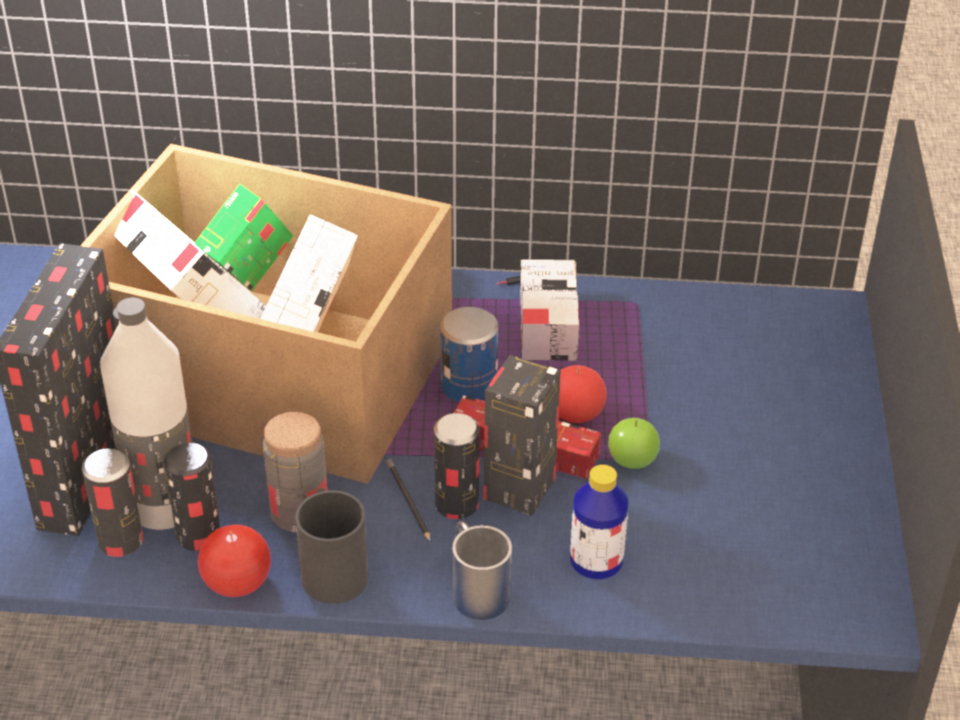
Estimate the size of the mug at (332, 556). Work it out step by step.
True size ≈ 13.0 cm
Endpoints: (329, 491), (335, 603)
Apparent size = √((335 − 329)² + (603 − 491)²) = 112 px
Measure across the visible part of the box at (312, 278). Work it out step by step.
True size ≈ 6.8 cm
Endpoints: (285, 266), (336, 289)
Apparent size = √((336 − 285)² + (289 − 266)²) = 56 px
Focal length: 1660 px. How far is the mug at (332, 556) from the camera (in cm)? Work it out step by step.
Depth = focal length × true size ÷ apparent size = 1660 × 13.0 ÷ 112 = 192.7 cm
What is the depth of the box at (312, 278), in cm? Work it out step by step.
Depth = focal length × true size ÷ apparent size = 1660 × 6.8 ÷ 56 = 201.6 cm
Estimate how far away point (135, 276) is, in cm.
219.1
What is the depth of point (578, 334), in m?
2.274
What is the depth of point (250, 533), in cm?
189.9
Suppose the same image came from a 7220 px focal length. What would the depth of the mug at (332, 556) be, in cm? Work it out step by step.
Depth = focal length × true size ÷ apparent size = 7220 × 13.0 ÷ 112 = 838.0 cm
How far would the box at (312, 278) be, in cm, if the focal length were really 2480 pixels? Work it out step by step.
Depth = focal length × true size ÷ apparent size = 2480 × 6.8 ÷ 56 = 301.1 cm
